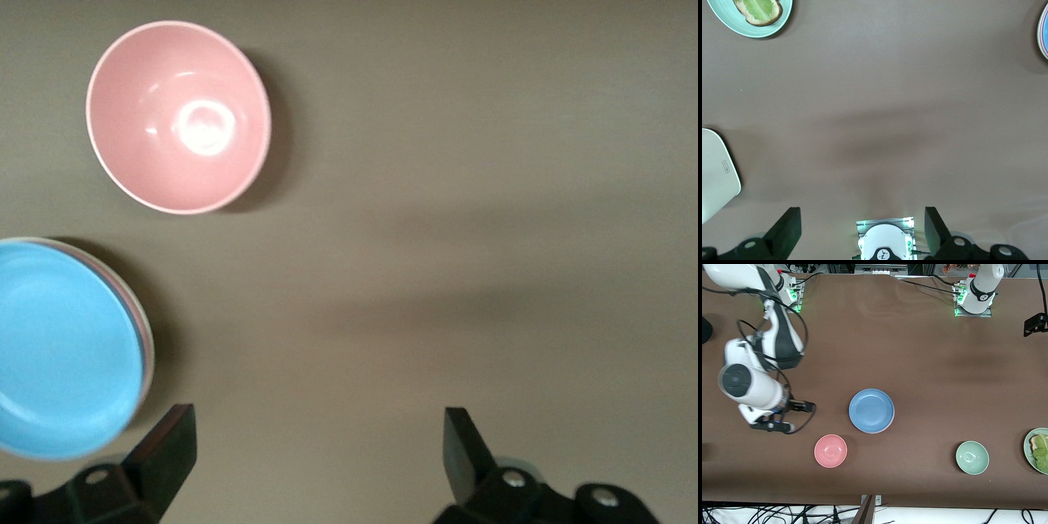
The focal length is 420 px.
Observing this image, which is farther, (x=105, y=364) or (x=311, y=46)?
(x=105, y=364)

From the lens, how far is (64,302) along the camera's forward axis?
385 mm

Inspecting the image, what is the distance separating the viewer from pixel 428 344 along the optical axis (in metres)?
0.399

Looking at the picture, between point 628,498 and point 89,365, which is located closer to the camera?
point 628,498

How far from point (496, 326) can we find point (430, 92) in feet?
0.717

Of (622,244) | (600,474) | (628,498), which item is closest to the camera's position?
(628,498)

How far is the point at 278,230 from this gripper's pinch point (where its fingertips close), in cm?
24.2

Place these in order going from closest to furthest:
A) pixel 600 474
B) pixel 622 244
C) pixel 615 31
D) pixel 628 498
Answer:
pixel 628 498 → pixel 615 31 → pixel 622 244 → pixel 600 474

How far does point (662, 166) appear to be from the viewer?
36.2cm

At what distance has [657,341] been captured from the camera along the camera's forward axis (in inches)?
15.56

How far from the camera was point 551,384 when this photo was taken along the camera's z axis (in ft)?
1.331

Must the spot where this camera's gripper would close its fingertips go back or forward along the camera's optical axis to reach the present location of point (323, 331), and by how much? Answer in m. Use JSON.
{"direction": "forward", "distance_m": 0.236}

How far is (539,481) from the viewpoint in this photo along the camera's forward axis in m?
0.105

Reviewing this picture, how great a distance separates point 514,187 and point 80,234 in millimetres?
396

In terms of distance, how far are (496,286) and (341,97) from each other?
0.216 m

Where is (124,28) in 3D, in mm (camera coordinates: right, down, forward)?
(-189, -196, 348)

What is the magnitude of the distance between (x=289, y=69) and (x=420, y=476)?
1.339ft

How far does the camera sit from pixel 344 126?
1.185 feet

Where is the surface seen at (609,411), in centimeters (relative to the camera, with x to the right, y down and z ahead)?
(25.4, 14.6, 41.1)

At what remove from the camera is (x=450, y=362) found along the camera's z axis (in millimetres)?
402

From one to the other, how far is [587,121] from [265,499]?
478 mm

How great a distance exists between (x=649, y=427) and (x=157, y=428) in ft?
1.539

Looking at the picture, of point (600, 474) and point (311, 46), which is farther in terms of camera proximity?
point (600, 474)

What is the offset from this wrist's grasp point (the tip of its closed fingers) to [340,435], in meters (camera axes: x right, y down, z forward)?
(0.000, 0.114, 0.259)

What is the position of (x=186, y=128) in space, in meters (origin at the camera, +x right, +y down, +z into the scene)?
(-0.140, -0.114, 0.354)

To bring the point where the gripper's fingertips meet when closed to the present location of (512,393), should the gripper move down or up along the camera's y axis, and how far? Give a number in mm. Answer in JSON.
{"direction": "down", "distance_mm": 66}

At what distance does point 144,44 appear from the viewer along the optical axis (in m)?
0.315
